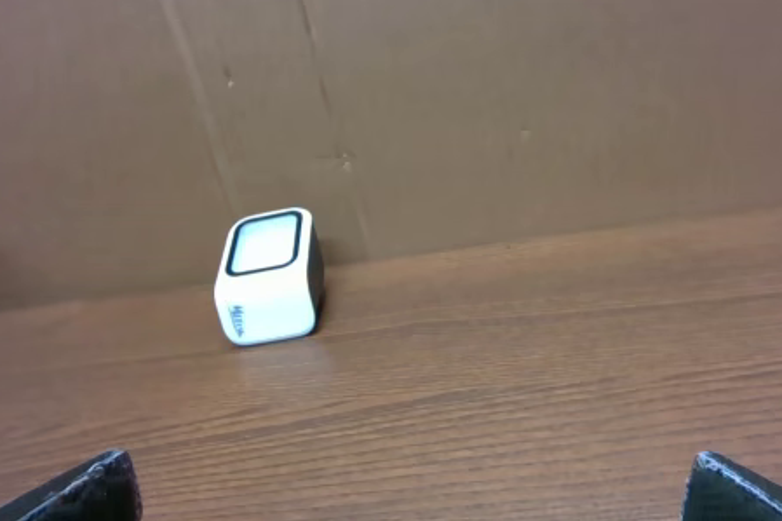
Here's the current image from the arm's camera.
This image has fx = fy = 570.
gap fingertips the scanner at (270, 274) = 0.443 m
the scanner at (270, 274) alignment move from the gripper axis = 0.128 m left and 0.144 m down
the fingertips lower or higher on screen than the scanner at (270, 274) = lower
